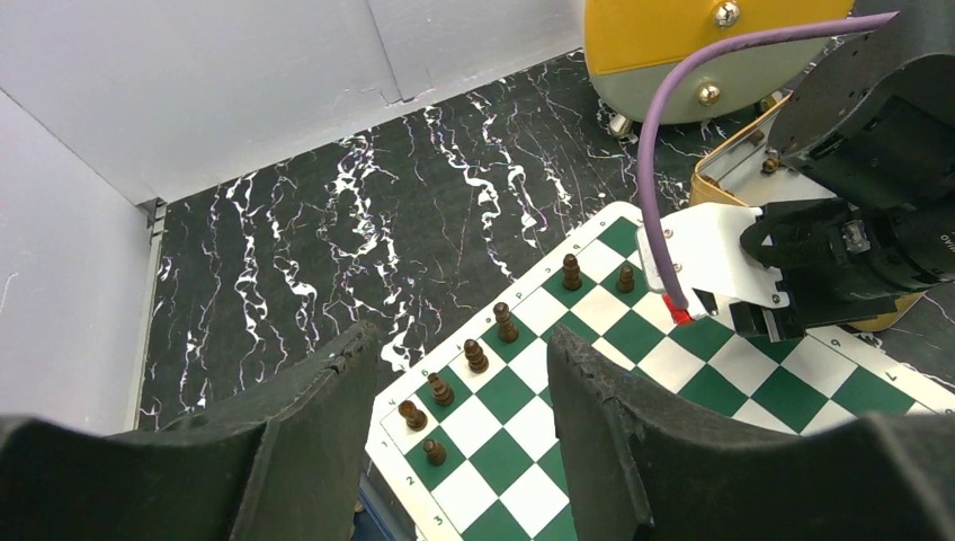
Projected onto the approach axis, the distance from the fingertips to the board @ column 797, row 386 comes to 0.081 m.
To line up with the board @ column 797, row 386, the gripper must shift right.
